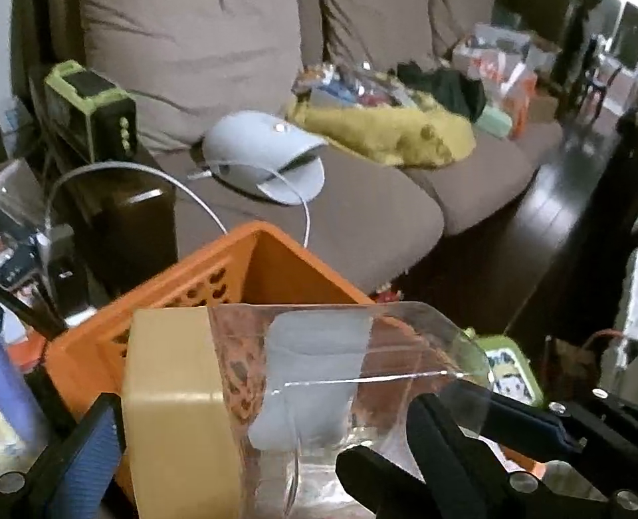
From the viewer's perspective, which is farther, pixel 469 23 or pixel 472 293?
pixel 469 23

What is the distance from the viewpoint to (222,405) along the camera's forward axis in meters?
0.100

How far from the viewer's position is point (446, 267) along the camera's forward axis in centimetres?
129.0

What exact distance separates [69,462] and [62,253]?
0.467 metres

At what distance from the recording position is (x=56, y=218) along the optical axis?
1.477 ft

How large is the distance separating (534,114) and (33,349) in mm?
1630

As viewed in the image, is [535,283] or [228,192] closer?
[228,192]

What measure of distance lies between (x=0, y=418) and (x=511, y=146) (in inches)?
52.97

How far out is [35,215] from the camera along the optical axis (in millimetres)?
495

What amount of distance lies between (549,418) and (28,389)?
0.330m

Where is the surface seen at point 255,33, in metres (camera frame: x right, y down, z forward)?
(-0.125, -0.499, 0.798)

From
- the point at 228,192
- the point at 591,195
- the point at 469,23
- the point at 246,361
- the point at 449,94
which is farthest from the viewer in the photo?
the point at 591,195

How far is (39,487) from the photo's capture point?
0.193 ft

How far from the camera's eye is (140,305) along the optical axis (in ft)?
1.002

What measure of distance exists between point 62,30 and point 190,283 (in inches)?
26.96

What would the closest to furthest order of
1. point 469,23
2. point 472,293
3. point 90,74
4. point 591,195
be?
point 90,74 → point 472,293 → point 469,23 → point 591,195

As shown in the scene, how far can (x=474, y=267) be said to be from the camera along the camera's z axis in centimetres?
132.7

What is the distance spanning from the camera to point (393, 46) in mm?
1134

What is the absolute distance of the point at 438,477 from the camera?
86mm

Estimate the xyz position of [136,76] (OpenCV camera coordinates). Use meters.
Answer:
(-0.314, -0.335, 0.630)

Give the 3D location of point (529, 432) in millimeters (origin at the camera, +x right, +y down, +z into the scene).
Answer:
(78, 60, 125)

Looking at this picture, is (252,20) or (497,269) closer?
(252,20)

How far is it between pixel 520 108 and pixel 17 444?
4.552 feet
